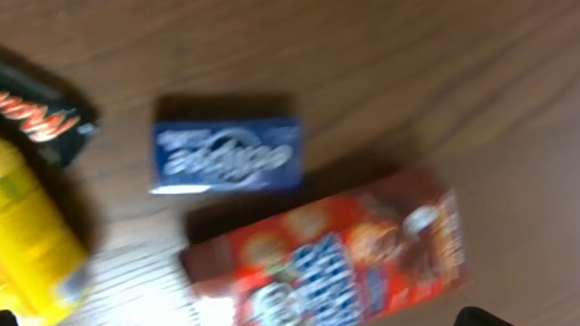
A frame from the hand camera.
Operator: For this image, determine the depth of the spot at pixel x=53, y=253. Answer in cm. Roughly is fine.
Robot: approx. 20 centimeters
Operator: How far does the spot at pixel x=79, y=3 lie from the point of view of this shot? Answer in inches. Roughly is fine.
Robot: approx. 9 inches
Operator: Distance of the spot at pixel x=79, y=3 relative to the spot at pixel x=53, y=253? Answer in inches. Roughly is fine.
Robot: approx. 5 inches
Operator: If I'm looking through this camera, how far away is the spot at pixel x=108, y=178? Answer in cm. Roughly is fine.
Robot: approx. 24 centimeters
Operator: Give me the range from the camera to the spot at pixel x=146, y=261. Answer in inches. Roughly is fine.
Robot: approx. 10 inches
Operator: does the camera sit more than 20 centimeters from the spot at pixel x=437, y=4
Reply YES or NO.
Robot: YES
